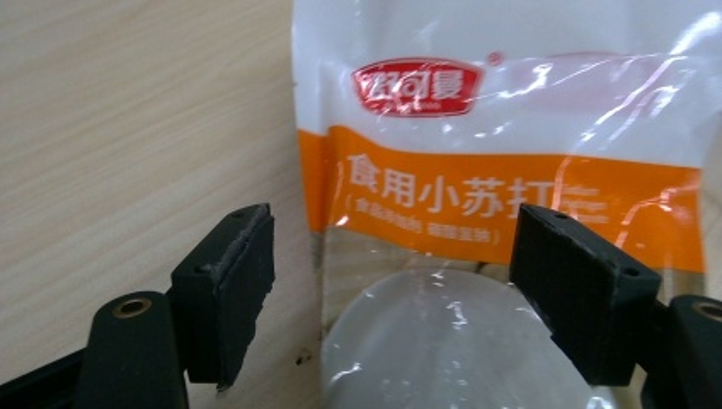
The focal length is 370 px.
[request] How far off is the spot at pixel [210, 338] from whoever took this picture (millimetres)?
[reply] ~68 millimetres.
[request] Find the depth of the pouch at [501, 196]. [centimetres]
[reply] ~12.9 centimetres.
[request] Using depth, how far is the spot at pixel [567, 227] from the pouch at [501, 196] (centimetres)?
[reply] ~4.7 centimetres.
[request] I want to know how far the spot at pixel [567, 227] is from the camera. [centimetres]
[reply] ~8.3 centimetres.
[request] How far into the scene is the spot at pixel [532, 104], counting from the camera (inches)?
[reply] ~5.1 inches.
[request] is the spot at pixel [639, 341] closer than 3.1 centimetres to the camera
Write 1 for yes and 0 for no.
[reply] 0
